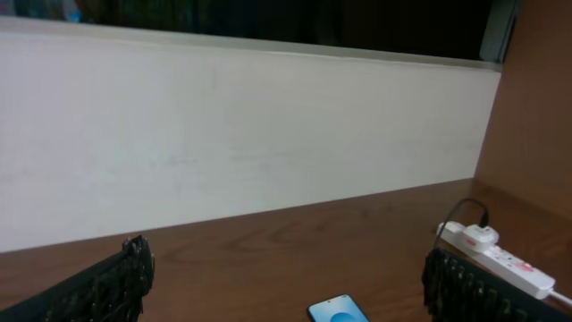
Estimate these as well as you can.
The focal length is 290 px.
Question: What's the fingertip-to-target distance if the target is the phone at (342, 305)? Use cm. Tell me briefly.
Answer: About 39.6 cm.

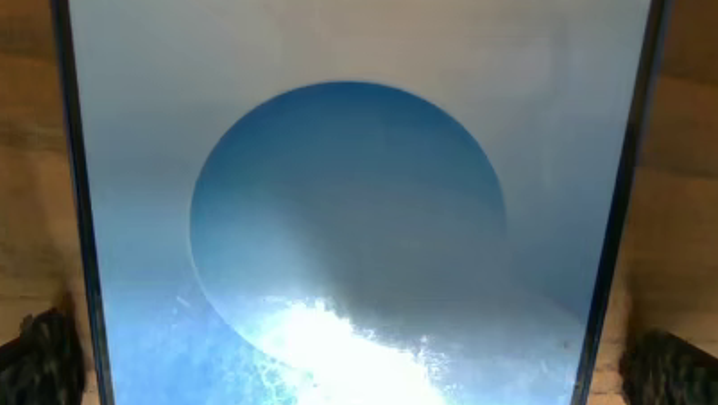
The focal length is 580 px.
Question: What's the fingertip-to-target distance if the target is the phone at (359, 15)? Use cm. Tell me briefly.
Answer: About 5.7 cm.

